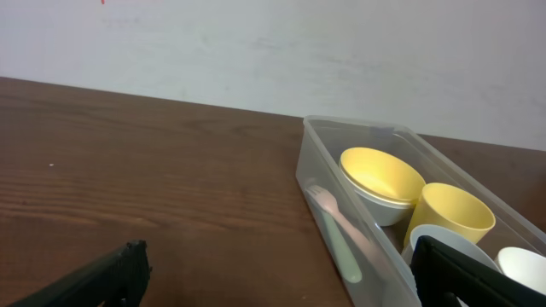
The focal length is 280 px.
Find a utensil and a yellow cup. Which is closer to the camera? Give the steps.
Utensil: pixel (350, 269), depth ≈ 29.9 cm
Yellow cup: pixel (450, 208), depth ≈ 32.9 cm
Depths: 29.9 < 32.9
Closer to the camera: utensil
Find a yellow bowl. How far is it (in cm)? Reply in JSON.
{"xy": [378, 171], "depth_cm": 42.3}
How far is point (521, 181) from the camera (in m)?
0.610
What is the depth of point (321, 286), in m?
0.284
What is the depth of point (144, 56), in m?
0.525
